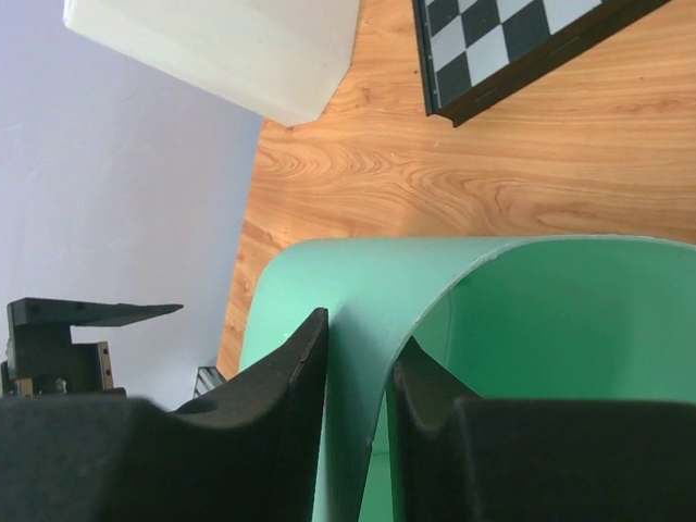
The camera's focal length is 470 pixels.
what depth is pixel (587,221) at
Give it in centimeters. About 31.8cm.
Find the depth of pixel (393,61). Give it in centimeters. Pixel (393,61) sits about 51.5cm away.
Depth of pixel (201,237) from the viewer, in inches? It's about 33.1in away.
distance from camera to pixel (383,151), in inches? Maybe 20.2in.
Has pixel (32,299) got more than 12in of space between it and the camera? Yes.
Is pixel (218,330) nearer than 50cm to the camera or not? No.
